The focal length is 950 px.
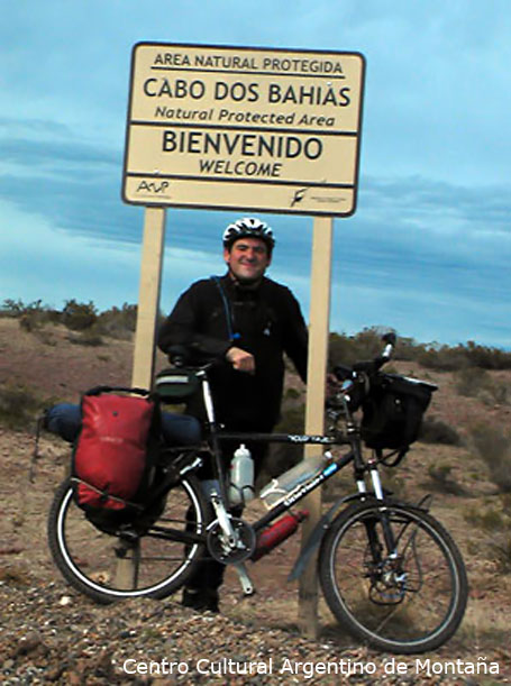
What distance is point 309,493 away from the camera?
17.1 ft

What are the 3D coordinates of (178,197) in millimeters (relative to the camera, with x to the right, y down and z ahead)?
(-457, -860, 5609)

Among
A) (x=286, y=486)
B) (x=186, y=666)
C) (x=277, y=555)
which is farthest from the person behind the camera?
(x=277, y=555)

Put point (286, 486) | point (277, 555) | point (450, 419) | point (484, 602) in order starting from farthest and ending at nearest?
point (450, 419) → point (277, 555) → point (484, 602) → point (286, 486)

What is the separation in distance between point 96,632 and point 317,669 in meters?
1.06

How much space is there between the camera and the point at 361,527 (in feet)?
16.4

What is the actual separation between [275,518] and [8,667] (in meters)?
1.56

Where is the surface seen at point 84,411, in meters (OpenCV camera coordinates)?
(-0.87, 0.35, 4.83)

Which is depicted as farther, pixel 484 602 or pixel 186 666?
pixel 484 602

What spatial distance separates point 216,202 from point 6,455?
6001mm

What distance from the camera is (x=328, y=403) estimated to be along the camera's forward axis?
5281mm

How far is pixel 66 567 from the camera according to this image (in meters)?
5.04

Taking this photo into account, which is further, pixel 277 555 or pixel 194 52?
pixel 277 555

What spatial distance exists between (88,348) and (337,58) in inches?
702

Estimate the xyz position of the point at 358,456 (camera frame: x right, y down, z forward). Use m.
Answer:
(0.54, 0.60, 5.00)

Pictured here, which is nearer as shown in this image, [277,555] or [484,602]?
[484,602]

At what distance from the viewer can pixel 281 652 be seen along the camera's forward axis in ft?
14.6

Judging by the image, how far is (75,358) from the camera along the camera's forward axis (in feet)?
69.7

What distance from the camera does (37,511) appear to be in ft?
27.8

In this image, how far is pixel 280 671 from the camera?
4.25 meters

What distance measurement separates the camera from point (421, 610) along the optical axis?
16.8 feet

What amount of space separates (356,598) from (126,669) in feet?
5.70

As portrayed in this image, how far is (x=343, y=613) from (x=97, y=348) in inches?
741
